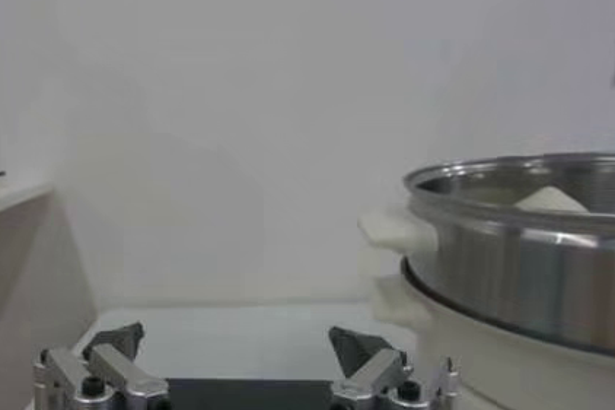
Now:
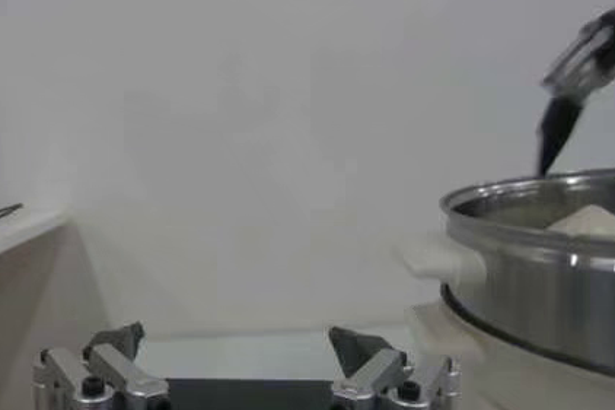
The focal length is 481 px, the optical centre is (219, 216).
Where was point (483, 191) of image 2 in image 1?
[446, 171]
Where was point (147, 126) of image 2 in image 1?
[131, 97]
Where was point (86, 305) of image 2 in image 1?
[67, 273]
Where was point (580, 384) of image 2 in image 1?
[519, 349]
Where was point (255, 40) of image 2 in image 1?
[241, 14]
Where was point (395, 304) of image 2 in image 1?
[368, 280]
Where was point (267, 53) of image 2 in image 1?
[252, 28]
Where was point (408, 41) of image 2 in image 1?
[392, 22]
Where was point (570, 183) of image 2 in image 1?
[528, 166]
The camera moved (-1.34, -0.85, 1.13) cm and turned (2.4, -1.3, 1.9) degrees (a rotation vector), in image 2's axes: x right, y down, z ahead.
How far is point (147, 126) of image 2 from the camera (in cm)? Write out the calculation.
Same point in image 1: (131, 97)
Lens distortion: small
Without the rotation = (131, 97) rotated by (-2.4, 1.3, -1.9) degrees = (139, 121)
Disparity in x = 139 - 147 = -8 px, too small to triangulate
Depth by eye ≈ 69.0 cm
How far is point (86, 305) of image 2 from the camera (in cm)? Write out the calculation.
Same point in image 1: (67, 273)
Lens distortion: small
Without the rotation = (67, 273) rotated by (-2.4, 1.3, -1.9) degrees = (80, 298)
Disparity in y = 298 - 305 = -7 px, too small to triangulate
Depth by eye ≈ 74.2 cm
